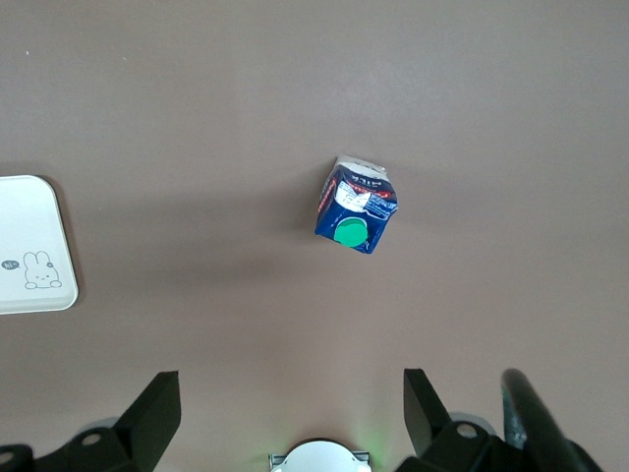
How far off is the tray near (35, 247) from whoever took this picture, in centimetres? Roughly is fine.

60 cm

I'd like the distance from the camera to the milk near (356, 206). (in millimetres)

380 mm

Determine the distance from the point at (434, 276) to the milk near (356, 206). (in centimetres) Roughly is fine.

30 cm

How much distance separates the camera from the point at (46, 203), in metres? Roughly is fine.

0.58 m

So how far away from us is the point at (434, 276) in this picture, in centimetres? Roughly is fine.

62 cm

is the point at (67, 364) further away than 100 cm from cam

no

